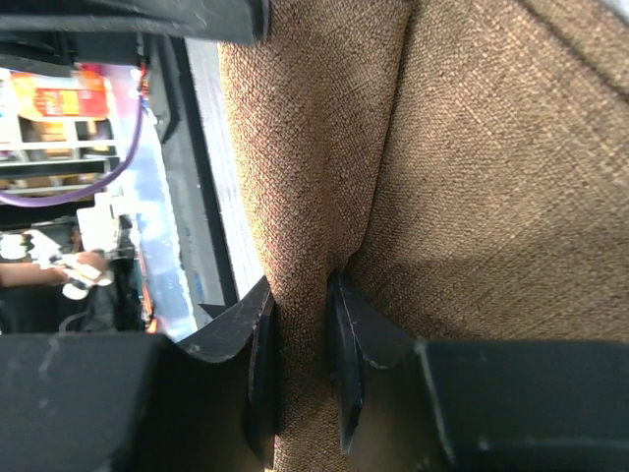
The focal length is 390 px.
Report the depth value at pixel (415, 152). No need to be exact. Spell it out.
eleven centimetres

How far is pixel (482, 75) from where the picture was taken? No need to be exact. Spell it out.
nine centimetres

How far is pixel (180, 214) to pixel (70, 323)? No need to be exact. Spell it out.
seventy-eight centimetres

What distance is pixel (508, 227) from the camera at? No need to be exact. Spell it out.
nine centimetres

Let me check the distance from pixel (97, 77) to pixel (415, 152). No need to be exact. Spell it out.
seventy-eight centimetres

is pixel (180, 214) nearer to camera compared to pixel (97, 77)
yes

Compute the norm of the vector from pixel (482, 75) to pixel (248, 306). No need to be exact. Spell it out.
eight centimetres

Report the depth value at pixel (248, 306). No need to be exact. Spell it out.
ten centimetres

